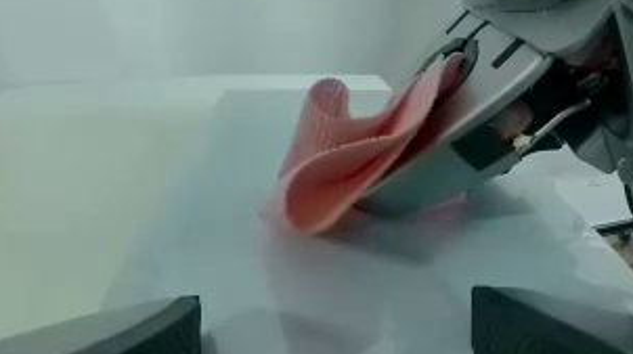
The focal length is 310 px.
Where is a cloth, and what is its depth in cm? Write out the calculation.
Pixel: (357, 164)
Endpoints: (317, 83), (396, 162)
Size in the image = √((396 − 317)² + (162 − 83)²) = 112 px
Real size ≈ 4.4 cm
Depth = focal length × real size / size in the image = 310 × 4.4 / 112 = 12.2 cm
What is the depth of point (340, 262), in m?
0.118
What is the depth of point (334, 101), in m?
0.127
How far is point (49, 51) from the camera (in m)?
0.485
